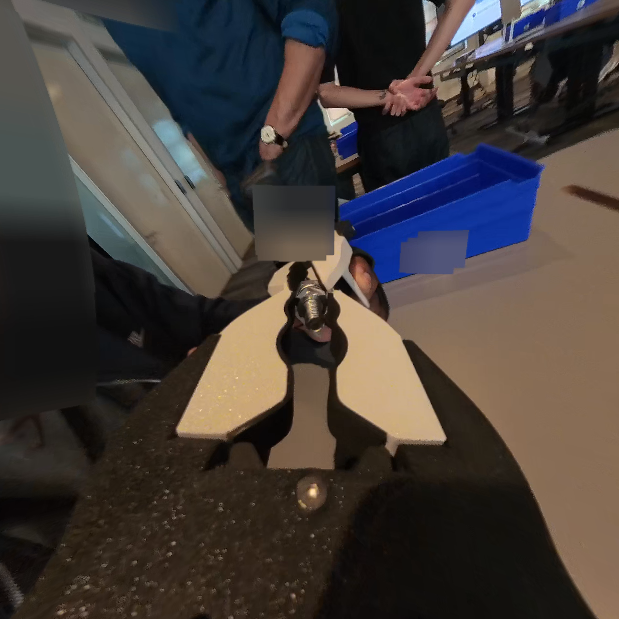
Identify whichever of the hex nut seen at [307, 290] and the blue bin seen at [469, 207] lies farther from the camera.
The blue bin.
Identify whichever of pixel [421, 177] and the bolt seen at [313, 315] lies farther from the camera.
Pixel [421, 177].
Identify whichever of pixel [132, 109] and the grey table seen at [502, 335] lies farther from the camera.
Pixel [132, 109].
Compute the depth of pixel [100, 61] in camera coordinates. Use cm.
That's 233.5 cm.
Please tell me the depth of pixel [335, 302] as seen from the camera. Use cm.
I'd estimate 11.6 cm.
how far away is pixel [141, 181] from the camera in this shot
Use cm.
Its depth is about 245.3 cm.
